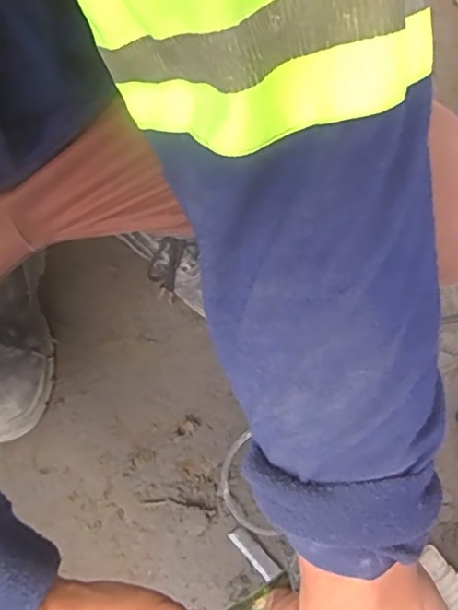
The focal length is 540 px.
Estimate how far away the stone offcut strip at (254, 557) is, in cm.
59.3
